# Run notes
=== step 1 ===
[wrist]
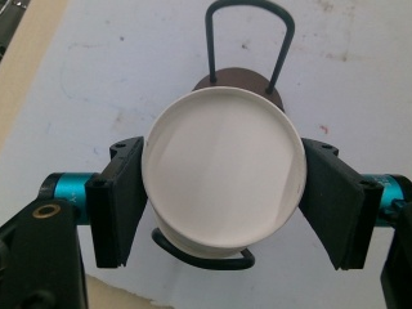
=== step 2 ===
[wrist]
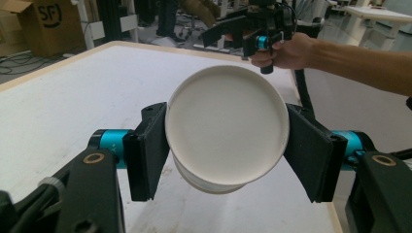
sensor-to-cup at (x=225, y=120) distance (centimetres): 9.7
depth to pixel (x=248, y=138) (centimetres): 9.5
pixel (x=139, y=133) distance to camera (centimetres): 7.6
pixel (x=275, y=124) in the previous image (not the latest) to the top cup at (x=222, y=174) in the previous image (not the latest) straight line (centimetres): 2.8
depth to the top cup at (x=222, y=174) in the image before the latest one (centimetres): 10.0
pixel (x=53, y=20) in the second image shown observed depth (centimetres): 196.7
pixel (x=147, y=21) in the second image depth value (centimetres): 312.9
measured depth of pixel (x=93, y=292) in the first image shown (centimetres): 28.7
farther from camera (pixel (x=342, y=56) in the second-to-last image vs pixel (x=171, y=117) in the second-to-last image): pixel (x=342, y=56) in the second-to-last image
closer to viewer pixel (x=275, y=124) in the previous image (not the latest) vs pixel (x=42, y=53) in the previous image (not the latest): pixel (x=275, y=124) in the previous image (not the latest)
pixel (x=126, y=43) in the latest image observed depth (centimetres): 67.7
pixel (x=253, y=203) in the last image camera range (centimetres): 21.3
